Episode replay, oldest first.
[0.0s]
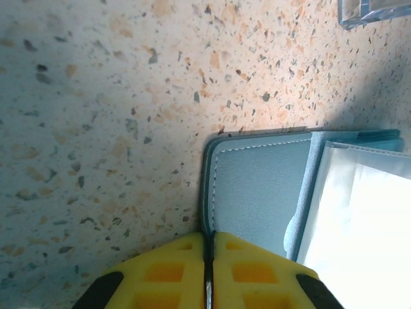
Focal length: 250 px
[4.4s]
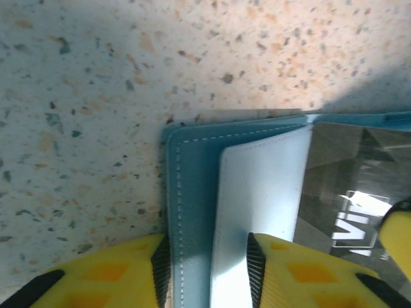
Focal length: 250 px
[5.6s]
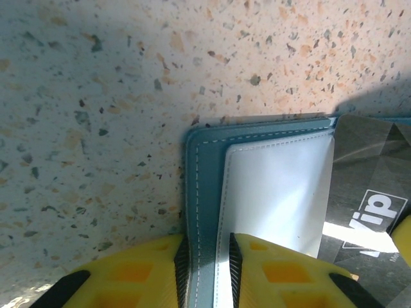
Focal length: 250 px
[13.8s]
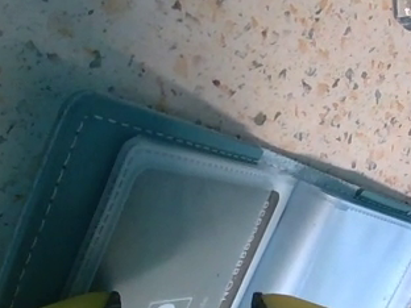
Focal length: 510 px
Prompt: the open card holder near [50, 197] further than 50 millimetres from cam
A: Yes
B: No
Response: A

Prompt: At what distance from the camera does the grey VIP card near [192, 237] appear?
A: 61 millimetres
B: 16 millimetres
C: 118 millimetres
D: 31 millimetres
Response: C

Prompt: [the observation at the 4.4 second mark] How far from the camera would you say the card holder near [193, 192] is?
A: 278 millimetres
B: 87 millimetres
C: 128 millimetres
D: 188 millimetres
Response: B

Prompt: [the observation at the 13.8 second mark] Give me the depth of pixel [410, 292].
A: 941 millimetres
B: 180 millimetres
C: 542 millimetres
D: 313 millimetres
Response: B

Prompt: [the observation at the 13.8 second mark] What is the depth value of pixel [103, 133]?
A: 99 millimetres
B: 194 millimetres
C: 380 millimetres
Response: A

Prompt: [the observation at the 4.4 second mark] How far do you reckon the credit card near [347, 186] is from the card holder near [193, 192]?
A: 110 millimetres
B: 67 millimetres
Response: B

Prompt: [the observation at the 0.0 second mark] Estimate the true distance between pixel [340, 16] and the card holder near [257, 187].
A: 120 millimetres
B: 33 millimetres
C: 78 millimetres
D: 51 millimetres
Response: C

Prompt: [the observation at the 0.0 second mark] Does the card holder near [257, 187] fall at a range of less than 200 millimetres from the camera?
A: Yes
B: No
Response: A

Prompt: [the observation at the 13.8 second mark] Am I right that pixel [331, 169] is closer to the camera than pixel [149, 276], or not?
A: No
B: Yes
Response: A

